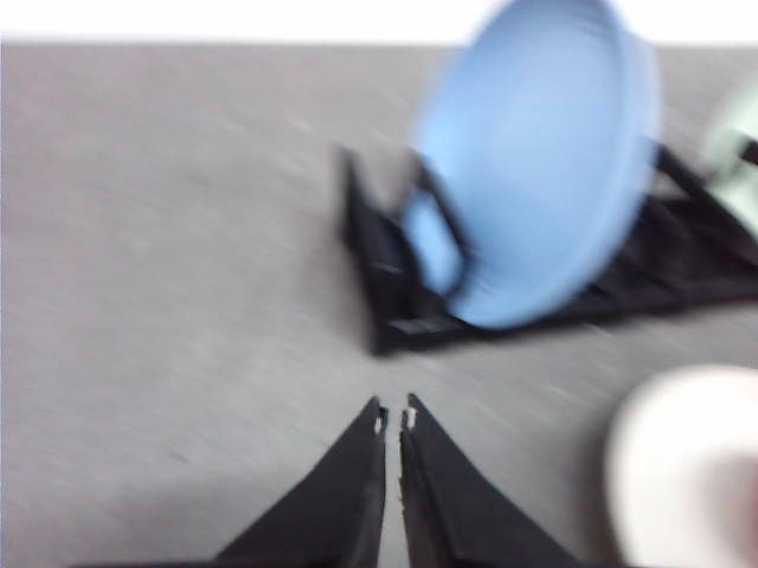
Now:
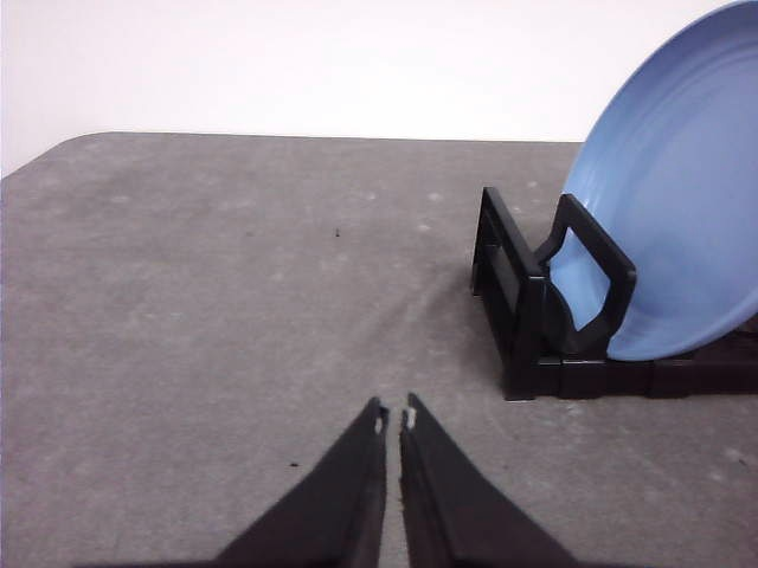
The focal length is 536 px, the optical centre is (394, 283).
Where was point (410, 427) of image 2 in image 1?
on the gripper
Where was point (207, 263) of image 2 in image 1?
[56, 231]
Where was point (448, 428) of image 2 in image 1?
[324, 400]
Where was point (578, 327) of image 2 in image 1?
[438, 288]
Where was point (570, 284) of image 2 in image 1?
[431, 240]
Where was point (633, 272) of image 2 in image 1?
[478, 255]
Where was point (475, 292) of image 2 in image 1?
[346, 247]
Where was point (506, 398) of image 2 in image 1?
[375, 362]
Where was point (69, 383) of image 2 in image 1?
out of view
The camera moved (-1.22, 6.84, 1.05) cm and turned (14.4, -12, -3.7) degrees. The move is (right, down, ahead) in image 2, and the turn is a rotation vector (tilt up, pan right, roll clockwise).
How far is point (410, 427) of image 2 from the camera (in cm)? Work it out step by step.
Match in image 1: it moves with the camera, so can't triangulate
Depth ≈ 10.9 cm
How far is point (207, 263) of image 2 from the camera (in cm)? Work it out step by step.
Match in image 1: (56, 231)
Lens distortion: small
With the camera's turn undone = (56, 231) rotated by (-14.4, 12, 3.7) degrees = (195, 349)
Disparity in y = 349 - 263 = 86 px
Pixels from centre = 349 - 283 = 66 px
Depth = (focal length * move down - pixels from centre * move ahead) / disparity = (536 * 6.84 - 66 * 1.05) / 86 = (3666.24 - 69.3) / 86 = 3596.94 / 86 = 41.8 cm
